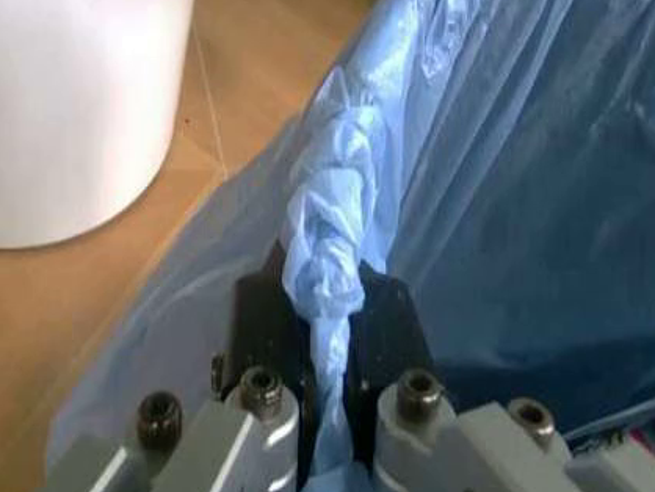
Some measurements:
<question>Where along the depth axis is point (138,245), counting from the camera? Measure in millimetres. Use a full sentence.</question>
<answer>Point (138,245) has a depth from the camera of 509 mm.</answer>
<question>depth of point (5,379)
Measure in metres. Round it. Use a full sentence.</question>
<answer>In camera coordinates, point (5,379) has a depth of 0.40 m.</answer>
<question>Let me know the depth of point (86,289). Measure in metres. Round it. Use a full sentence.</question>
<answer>Point (86,289) appears at a camera distance of 0.47 m.</answer>
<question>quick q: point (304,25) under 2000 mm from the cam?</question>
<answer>Yep</answer>
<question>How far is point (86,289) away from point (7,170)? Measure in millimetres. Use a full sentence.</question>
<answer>The vector from point (86,289) to point (7,170) has a length of 111 mm.</answer>
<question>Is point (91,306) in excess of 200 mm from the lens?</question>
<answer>Yep</answer>
